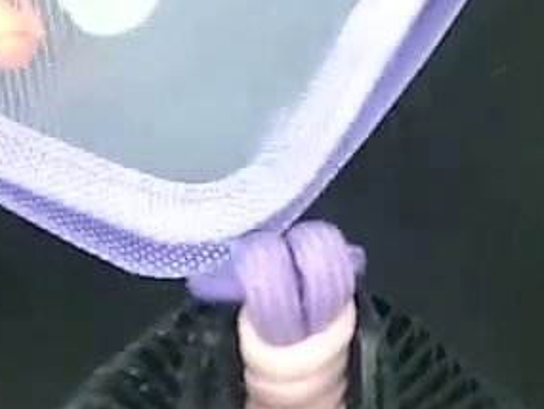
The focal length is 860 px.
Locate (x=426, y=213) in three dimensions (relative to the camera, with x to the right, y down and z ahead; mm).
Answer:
(55, 3, 304)

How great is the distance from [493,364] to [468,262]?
3.9 cm

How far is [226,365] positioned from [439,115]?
0.20 metres

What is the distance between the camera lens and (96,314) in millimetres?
282

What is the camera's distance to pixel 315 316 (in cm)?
12.2

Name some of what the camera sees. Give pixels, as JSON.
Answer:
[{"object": "pull cord", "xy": [296, 400]}]

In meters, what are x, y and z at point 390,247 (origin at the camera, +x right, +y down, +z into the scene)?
(0.042, 0.015, 0.302)

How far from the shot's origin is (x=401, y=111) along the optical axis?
0.30 meters

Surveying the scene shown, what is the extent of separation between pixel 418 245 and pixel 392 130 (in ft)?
0.14

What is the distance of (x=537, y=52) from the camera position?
31.1 cm

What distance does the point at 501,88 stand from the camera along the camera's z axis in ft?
1.01

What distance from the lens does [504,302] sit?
31.3cm

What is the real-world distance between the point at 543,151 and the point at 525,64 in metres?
0.03

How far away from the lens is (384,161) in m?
0.30

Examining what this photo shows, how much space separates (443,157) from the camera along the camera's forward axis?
12.01 inches
